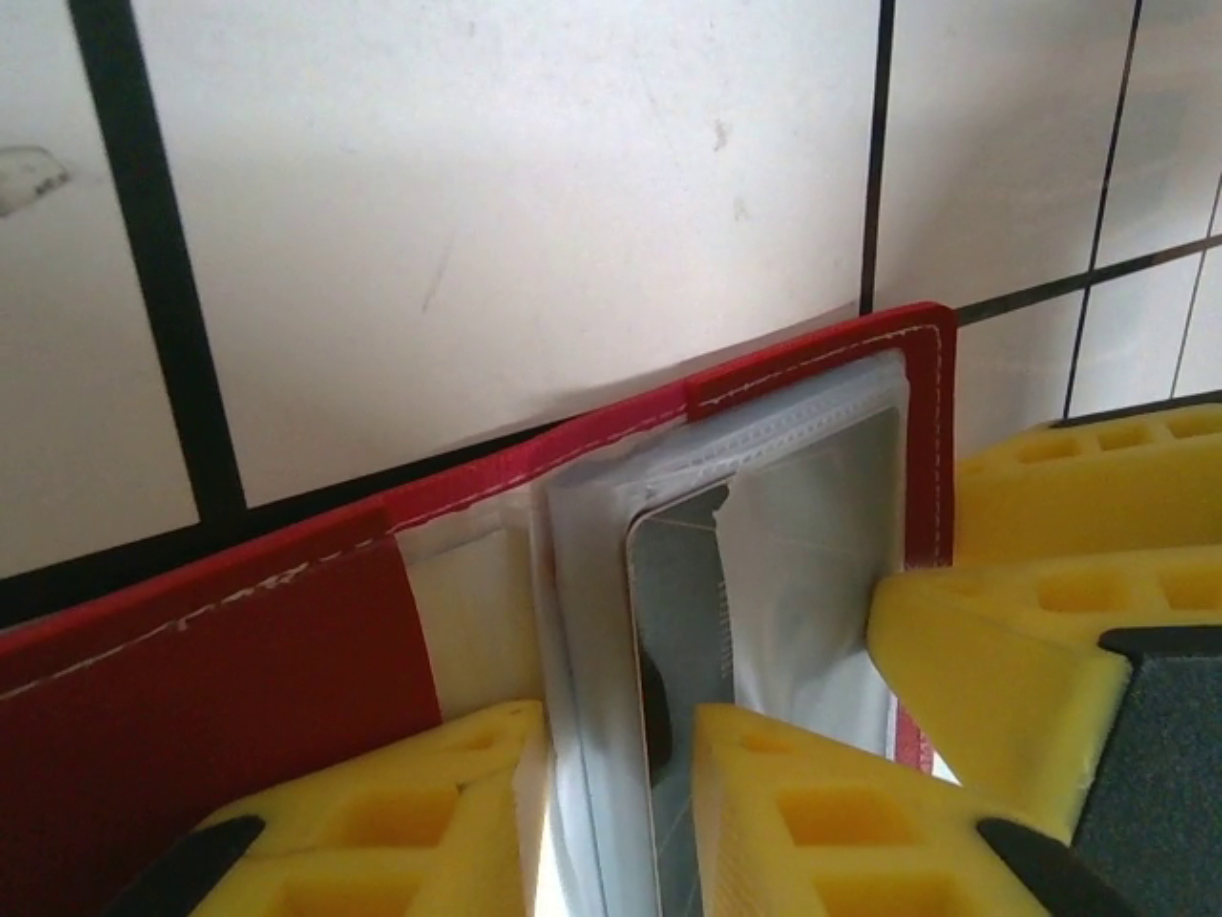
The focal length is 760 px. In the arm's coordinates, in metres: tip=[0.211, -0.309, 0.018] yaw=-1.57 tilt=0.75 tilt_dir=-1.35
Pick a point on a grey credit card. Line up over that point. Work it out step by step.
Grey credit card: at (678, 595)
Going straight down, the gripper lands at: (618, 738)
Error right in the picture ≈ 0.008 m
Error up in the picture ≈ 0.018 m
Picture right, in the arm's axes = (cos(yaw), sin(yaw)) = (cos(-1.57), sin(-1.57)) = (0.001, -1.000)
Picture up, in the arm's axes = (-sin(yaw), cos(yaw)) = (1.000, 0.001)
Move = error right × picture right + error up × picture up = 0.008 × (0.001, -1.000) + 0.018 × (1.000, 0.001) = (0.018, -0.008) m
Goal = tip + move = (0.211, -0.309) + (0.018, -0.008) = (0.229, -0.317) m
Length of the move = √(0.018² + (-0.008)²) = 0.01970 m
Lined up to begin with (within 0.02 m)? 0.01970 < 0.02, so yes
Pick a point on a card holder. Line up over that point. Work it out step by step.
Card holder: at (212, 669)
Going straight down, the gripper lands at: (618, 738)
Error right in the picture ≈ -0.042 m
Error up in the picture ≈ 0.025 m
Picture right, in the arm's axes = (cos(yaw), sin(yaw)) = (cos(-1.57), sin(-1.57)) = (0.001, -1.000)
Picture up, in the arm's axes = (-sin(yaw), cos(yaw)) = (1.000, 0.001)
Move = error right × picture right + error up × picture up = -0.042 × (0.001, -1.000) + 0.025 × (1.000, 0.001) = (0.025, 0.042) m
Goal = tip + move = (0.211, -0.309) + (0.025, 0.042) = (0.236, -0.267) m
Length of the move = √(0.025² + 0.042²) = 0.049 m
Lined up to begin with (within 0.02 m)? 0.049 ≥ 0.02, so no
